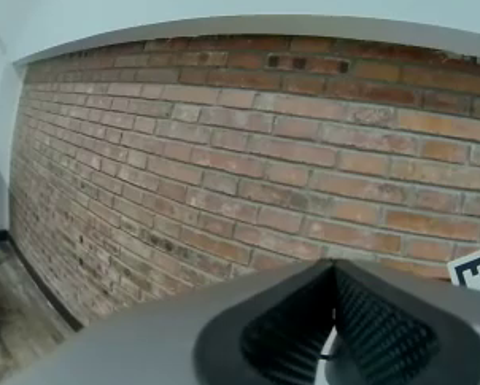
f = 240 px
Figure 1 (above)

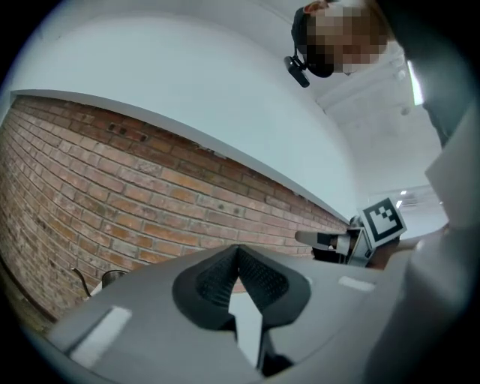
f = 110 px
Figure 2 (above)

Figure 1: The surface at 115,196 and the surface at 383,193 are ninety centimetres apart.
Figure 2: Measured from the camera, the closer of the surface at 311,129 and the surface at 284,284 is the surface at 284,284.
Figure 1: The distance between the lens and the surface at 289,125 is fifty-seven centimetres.
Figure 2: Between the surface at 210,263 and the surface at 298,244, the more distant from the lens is the surface at 298,244.
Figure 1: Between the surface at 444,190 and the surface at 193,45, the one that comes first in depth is the surface at 444,190.
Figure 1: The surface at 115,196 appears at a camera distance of ninety-three centimetres.
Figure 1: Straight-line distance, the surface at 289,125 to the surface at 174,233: forty-eight centimetres.
